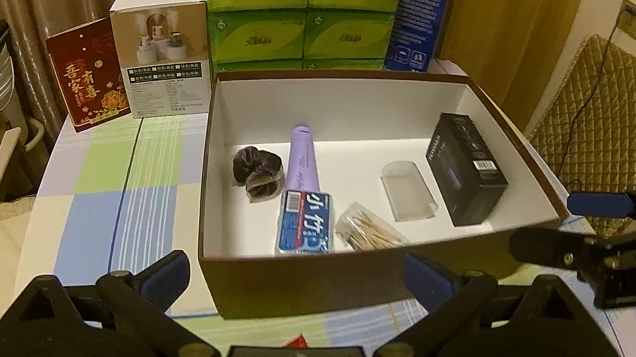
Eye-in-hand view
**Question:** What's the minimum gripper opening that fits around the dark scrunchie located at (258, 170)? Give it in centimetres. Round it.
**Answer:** roughly 6cm

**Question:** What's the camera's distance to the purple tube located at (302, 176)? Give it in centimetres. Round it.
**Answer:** It's 41cm away.

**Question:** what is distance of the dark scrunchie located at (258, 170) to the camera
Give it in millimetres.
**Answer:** Maybe 381mm.

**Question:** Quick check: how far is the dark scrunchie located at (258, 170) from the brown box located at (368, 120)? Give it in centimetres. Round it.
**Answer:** Straight line: 17cm.

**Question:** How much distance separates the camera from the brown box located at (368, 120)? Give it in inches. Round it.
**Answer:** Roughly 18in from the viewpoint.

